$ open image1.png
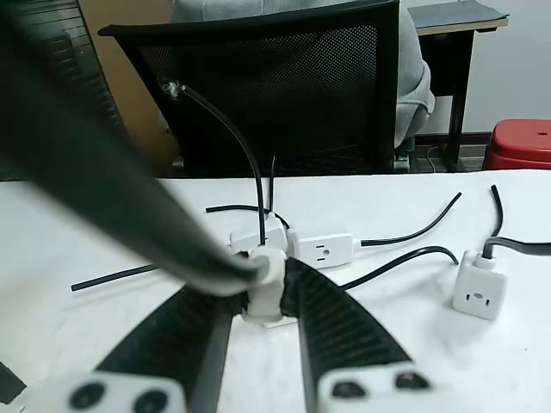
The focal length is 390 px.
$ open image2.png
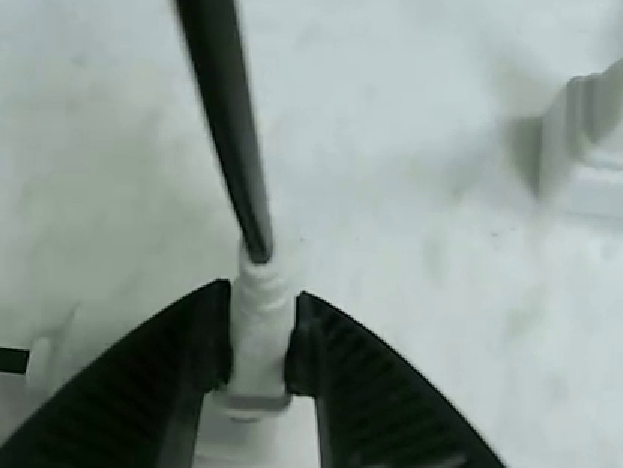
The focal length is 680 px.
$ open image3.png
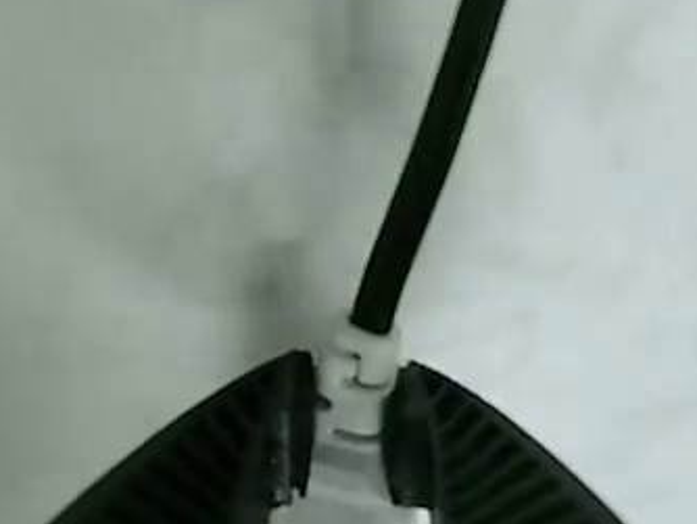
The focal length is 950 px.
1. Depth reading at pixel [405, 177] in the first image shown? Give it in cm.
Around 44.6 cm
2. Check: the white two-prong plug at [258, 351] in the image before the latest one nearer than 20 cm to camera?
Yep
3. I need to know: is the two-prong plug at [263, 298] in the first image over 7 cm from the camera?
Yep
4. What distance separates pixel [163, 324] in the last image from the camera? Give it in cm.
Around 13.1 cm
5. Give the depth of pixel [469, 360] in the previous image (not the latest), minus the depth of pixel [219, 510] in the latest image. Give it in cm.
6.1 cm
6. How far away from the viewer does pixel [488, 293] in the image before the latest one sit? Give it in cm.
Around 16.8 cm
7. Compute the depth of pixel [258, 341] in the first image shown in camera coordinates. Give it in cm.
Around 28.3 cm
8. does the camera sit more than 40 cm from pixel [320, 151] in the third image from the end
Yep
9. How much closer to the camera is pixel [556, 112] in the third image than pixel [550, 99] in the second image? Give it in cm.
7.5 cm
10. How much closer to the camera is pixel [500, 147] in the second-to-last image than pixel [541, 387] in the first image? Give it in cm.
4.0 cm
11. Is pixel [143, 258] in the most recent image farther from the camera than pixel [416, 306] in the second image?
Nope
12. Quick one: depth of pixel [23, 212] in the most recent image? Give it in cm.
Around 12.3 cm
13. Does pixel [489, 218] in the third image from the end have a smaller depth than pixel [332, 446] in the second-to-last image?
Nope
